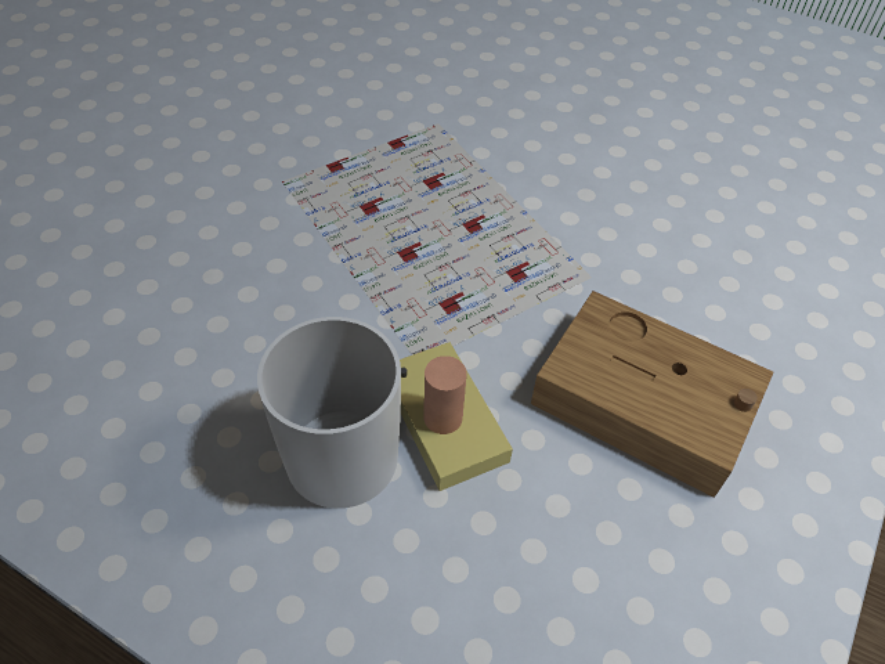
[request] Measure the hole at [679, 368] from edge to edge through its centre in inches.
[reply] 0.5 inches
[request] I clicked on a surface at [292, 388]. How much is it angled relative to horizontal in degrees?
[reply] 88°
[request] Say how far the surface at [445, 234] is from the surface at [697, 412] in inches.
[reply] 12.9 inches
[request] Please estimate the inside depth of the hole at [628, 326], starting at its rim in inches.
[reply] 0.2 inches
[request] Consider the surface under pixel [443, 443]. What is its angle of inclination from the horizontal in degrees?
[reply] 0°
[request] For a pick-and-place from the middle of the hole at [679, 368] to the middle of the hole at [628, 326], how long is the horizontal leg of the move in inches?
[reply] 2.4 inches
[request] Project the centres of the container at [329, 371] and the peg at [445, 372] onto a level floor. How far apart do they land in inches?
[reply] 3.5 inches
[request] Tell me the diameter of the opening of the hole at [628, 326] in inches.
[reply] 1.4 inches
